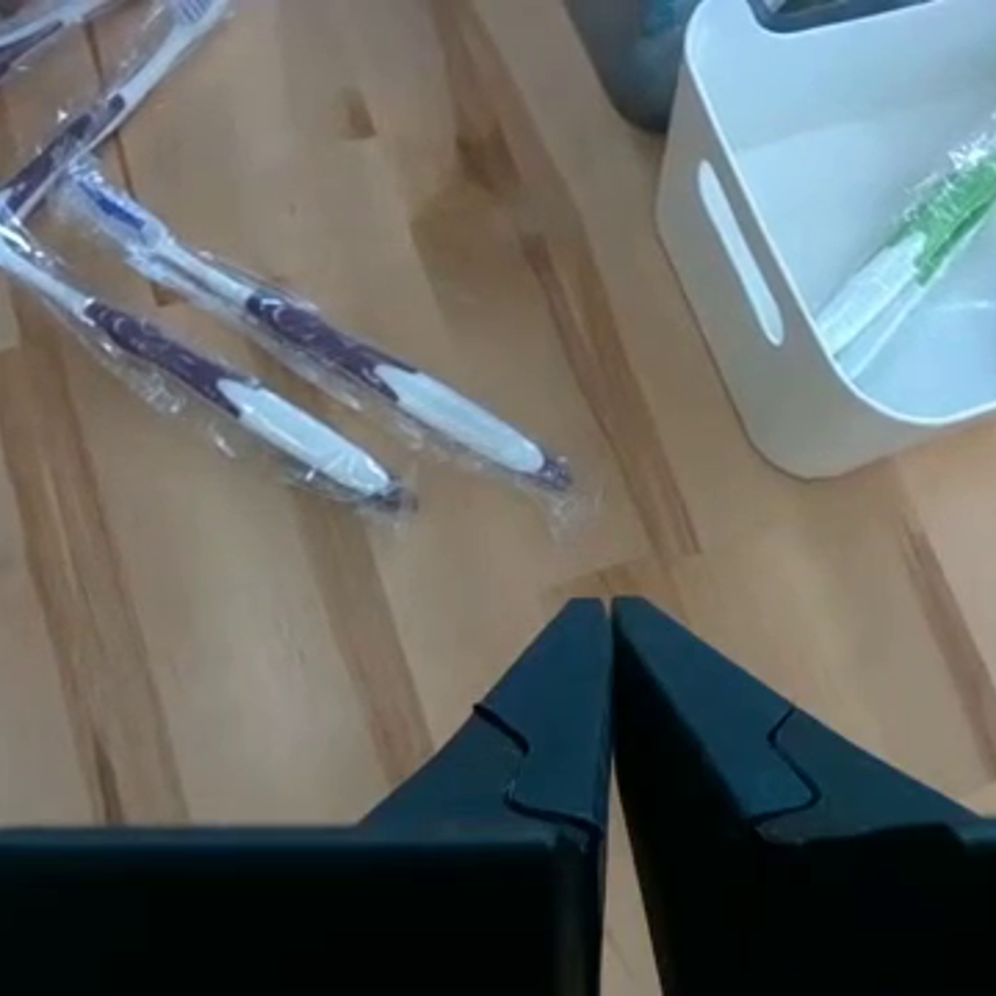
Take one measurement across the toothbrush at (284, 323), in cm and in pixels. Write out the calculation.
Actual size ≈ 18.9 cm
Edges: (70, 188), (552, 492)
Size in the image = √((552 - 70)² + (492 - 188)²) = 570 px
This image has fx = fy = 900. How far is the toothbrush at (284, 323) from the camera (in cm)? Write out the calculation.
Distance from the camera = focal length × actual size / size in the image = 900 × 18.9 / 570 = 29.8 cm
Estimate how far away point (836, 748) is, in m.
0.069
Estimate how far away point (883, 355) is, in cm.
31.4
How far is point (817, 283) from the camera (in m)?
0.319
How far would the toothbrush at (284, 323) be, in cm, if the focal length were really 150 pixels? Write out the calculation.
Distance from the camera = focal length × actual size / size in the image = 150 × 18.9 / 570 = 5.0 cm
